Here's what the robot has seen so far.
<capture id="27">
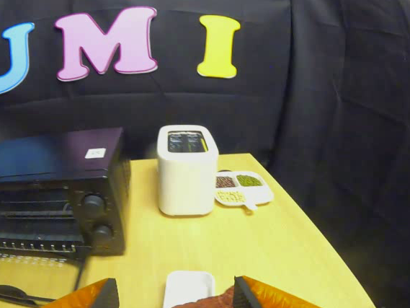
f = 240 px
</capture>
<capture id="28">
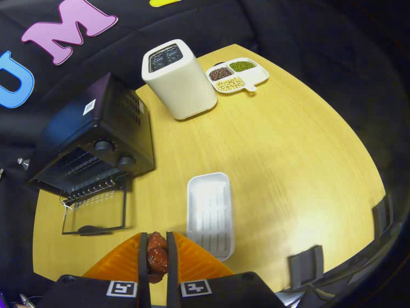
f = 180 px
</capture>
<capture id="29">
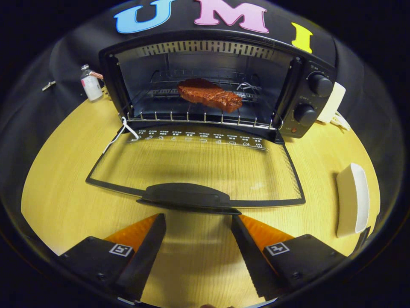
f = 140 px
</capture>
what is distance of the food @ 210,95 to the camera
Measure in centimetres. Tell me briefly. The food @ 210,95 sits about 17.1 cm away.
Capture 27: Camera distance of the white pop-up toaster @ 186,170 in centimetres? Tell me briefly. The white pop-up toaster @ 186,170 sits about 44.9 cm away.
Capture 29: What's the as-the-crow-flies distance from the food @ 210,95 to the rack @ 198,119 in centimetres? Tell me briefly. Close to 5.4 cm.
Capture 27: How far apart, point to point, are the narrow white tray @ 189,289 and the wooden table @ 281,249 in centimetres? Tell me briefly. 21.1 cm or so.
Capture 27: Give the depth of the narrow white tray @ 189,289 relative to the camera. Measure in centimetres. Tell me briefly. I'd say 29.1 cm.
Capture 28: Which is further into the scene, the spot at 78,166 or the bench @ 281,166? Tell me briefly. The spot at 78,166 sits farther back.
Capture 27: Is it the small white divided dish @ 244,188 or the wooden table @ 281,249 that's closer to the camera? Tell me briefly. The wooden table is nearer.
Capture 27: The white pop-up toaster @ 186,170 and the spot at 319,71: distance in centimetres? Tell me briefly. 77.4 cm or so.
